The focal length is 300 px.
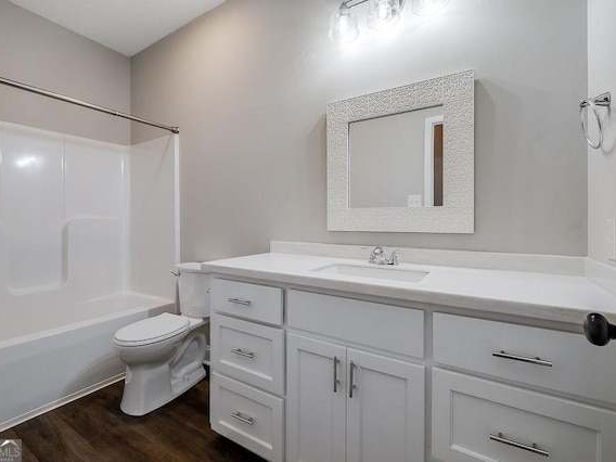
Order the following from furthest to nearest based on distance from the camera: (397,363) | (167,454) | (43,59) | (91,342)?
1. (43,59)
2. (91,342)
3. (167,454)
4. (397,363)

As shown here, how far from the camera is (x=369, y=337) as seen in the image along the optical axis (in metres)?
1.03

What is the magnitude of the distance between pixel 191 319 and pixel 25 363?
886mm

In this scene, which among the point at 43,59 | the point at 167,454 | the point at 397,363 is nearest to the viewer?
the point at 397,363

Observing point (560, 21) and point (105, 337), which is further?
point (105, 337)

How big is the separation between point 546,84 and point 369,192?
81 cm

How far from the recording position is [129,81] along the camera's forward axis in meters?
2.84

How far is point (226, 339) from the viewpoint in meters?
1.40

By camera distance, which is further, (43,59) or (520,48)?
(43,59)

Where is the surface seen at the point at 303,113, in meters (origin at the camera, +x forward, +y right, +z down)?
(1.81, -0.03, -0.71)

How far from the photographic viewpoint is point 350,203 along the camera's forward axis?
1.64m

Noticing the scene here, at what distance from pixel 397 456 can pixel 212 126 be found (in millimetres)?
2220

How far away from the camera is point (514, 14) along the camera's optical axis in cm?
125

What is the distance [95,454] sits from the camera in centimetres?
139

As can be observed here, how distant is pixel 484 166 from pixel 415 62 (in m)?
0.60

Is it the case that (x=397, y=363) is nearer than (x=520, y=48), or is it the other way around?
(x=397, y=363)

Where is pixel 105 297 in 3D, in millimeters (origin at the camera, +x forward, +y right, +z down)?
(2643, -1804, 594)

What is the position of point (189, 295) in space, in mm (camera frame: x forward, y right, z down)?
(2140, -853, 462)

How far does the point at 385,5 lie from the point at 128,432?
2507 millimetres

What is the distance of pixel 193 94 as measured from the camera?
7.75 ft

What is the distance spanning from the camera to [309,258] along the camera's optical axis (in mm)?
1672

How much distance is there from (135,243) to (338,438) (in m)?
2.51

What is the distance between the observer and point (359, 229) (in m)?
1.61
